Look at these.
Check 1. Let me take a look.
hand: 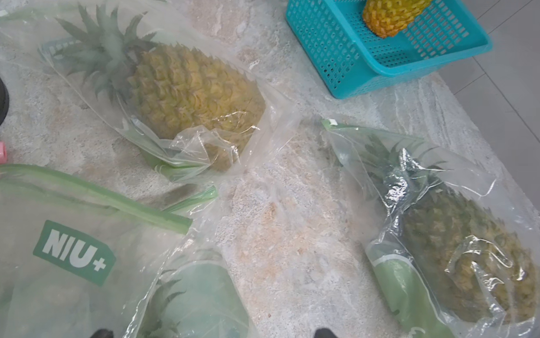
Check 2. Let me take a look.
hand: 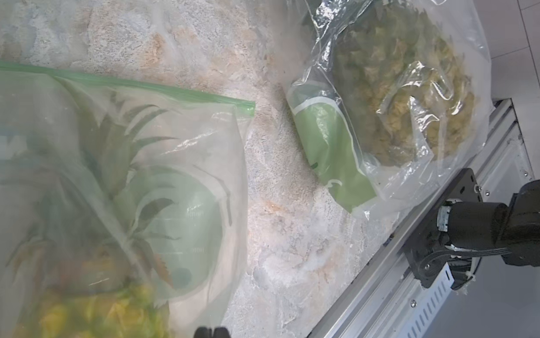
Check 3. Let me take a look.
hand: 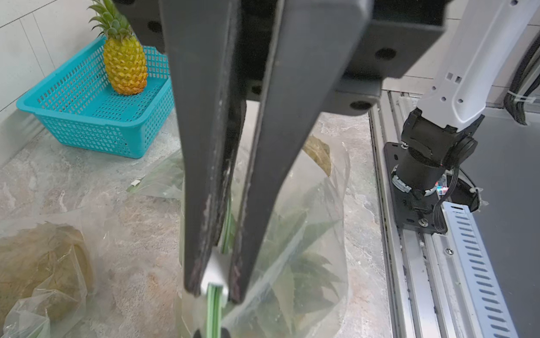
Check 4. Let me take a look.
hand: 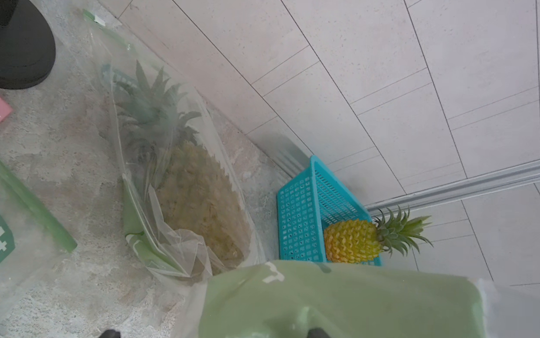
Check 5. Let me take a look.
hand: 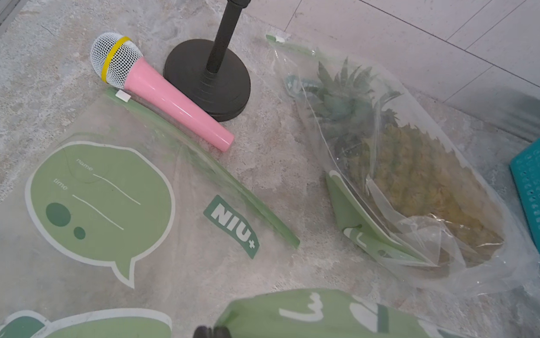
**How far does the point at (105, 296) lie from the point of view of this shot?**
The estimated depth of the point at (105, 296) from the camera is 8.6 inches.

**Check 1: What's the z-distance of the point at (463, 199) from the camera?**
The camera sees the point at (463, 199) at a depth of 15.6 inches.

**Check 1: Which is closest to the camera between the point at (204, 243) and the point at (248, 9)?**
Of the two, the point at (204, 243) and the point at (248, 9), the one nearest the camera is the point at (204, 243).

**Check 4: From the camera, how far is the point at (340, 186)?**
The z-distance from the camera to the point at (340, 186) is 26.8 inches.

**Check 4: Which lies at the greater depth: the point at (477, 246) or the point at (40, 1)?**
Comparing the point at (40, 1) and the point at (477, 246), the more distant object is the point at (477, 246).

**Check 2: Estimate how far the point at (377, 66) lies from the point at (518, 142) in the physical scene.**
From the point at (518, 142) to the point at (377, 66) it is 20.8 inches.

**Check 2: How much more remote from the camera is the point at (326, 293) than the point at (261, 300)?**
The depth of the point at (326, 293) exceeds that of the point at (261, 300) by 2.1 inches.

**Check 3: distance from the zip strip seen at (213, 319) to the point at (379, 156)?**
distance from the zip strip seen at (213, 319) to the point at (379, 156) is roughly 22.4 inches

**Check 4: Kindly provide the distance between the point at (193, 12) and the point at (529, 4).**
In the real scene, the point at (193, 12) and the point at (529, 4) are separated by 18.3 inches, point to point.

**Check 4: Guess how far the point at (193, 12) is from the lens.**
Seen from the camera, the point at (193, 12) lies at a depth of 17.0 inches.

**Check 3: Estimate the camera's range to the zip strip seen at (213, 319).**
The zip strip seen at (213, 319) has a depth from the camera of 3.3 inches.

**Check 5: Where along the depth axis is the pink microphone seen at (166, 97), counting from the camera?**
The pink microphone seen at (166, 97) lies at roughly 11.7 inches from the camera.

